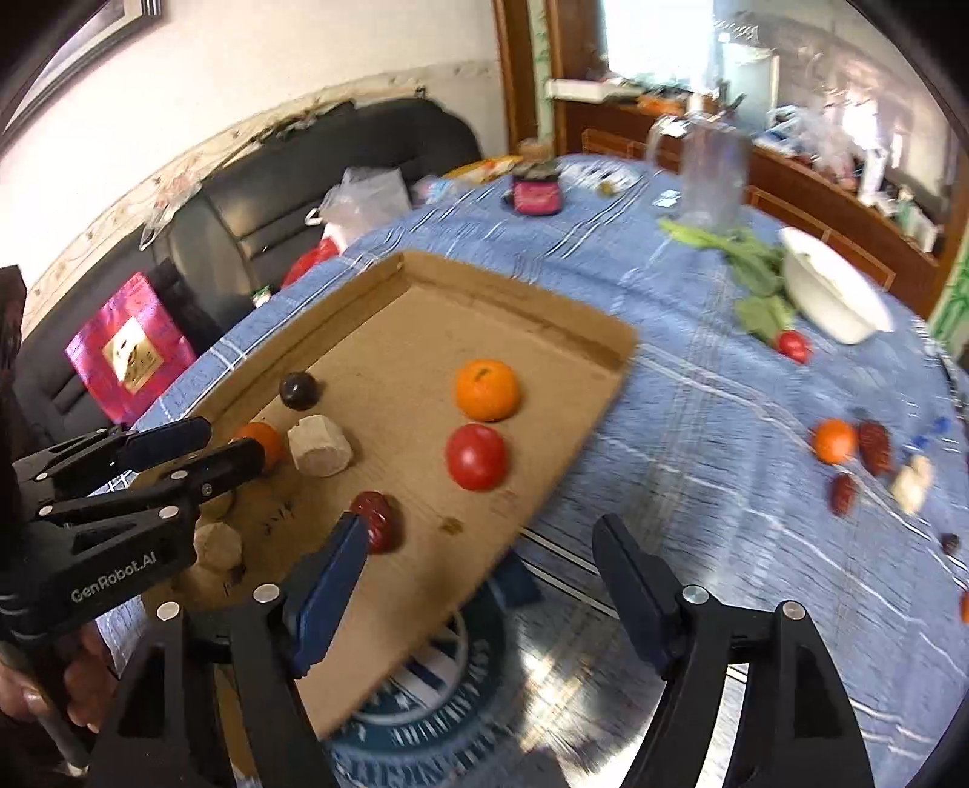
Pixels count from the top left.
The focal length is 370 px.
With the camera unmoved, the horizontal direction the pale chunk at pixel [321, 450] must move in to be centred is right.
Left/right direction to push the pale chunk to the tangerine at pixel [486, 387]: right.
Carrying the red tomato at pixel [476, 453] to the pale chunk means a horizontal move to the left in the frame.
